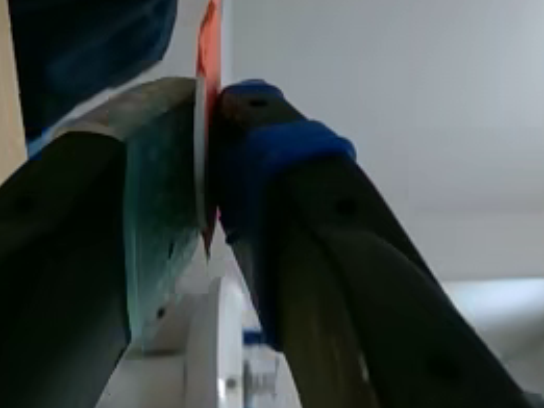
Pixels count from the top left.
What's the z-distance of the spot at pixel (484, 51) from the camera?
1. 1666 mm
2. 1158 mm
1.
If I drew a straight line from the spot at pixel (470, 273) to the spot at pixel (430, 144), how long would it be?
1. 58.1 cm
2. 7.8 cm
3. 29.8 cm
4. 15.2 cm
1.
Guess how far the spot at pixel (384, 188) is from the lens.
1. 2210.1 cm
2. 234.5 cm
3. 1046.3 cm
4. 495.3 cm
2.
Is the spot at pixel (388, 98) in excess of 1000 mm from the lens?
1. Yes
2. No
1.
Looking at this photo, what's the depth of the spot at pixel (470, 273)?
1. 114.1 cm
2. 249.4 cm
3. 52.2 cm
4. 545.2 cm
2.
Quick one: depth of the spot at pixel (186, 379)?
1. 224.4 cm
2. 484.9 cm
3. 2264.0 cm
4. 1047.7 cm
1.
